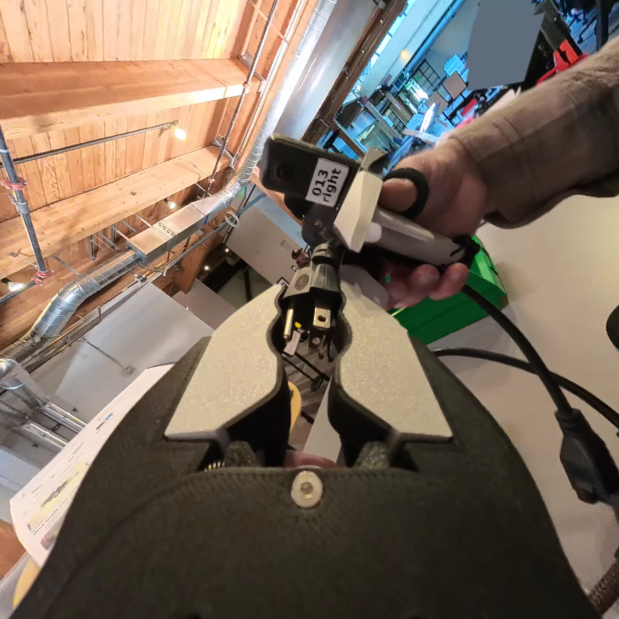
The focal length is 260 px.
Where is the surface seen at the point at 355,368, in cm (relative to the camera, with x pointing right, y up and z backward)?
(1.4, -1.8, -8.0)

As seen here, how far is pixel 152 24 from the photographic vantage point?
2186 mm

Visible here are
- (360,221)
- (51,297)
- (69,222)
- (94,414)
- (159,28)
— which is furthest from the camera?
(94,414)

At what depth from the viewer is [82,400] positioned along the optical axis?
352.0 centimetres

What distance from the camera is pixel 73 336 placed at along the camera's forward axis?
3451 mm

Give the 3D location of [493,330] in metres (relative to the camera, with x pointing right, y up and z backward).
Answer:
(0.287, -0.033, -0.405)

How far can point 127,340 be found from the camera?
411.7cm

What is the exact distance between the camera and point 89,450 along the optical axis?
0.417 meters

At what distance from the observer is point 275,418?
0.233 ft

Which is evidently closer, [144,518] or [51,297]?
[144,518]

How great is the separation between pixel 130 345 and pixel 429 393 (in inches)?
196.01

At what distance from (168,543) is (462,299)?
1.536 ft

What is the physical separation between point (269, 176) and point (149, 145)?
154.07 inches

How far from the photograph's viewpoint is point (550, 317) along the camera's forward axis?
34.7cm

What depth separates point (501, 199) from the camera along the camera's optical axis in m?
0.210

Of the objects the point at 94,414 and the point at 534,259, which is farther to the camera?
the point at 94,414

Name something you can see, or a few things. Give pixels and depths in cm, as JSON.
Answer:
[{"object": "white table", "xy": [552, 268], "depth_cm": 39.5}, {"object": "black connector", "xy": [583, 458], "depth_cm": 17.6}, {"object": "black plug", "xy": [313, 284], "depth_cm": 10.9}]

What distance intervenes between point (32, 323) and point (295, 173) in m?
4.372
